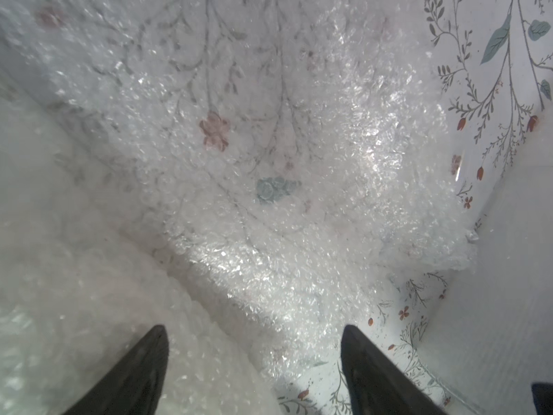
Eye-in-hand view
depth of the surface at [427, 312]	24.5 cm
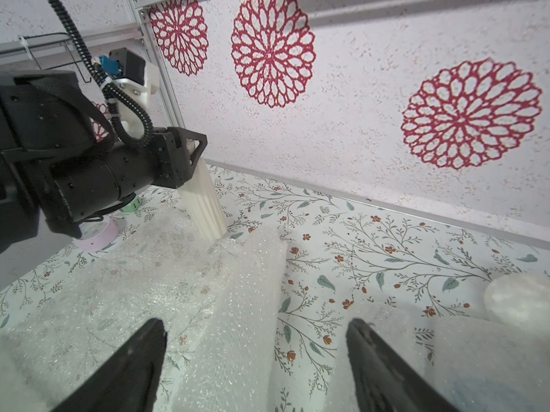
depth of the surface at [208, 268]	43.5 cm
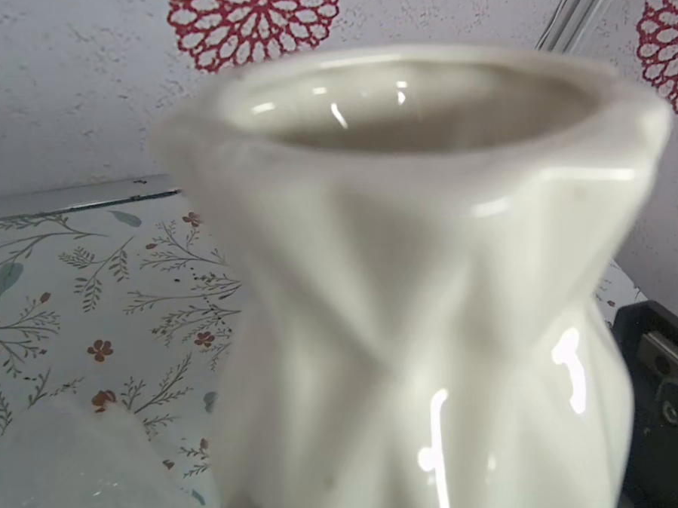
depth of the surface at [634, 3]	60.9 cm
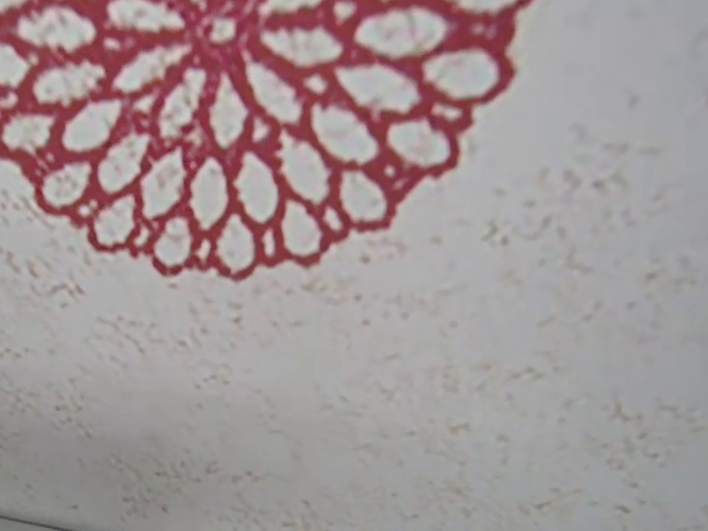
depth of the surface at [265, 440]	33.1 cm
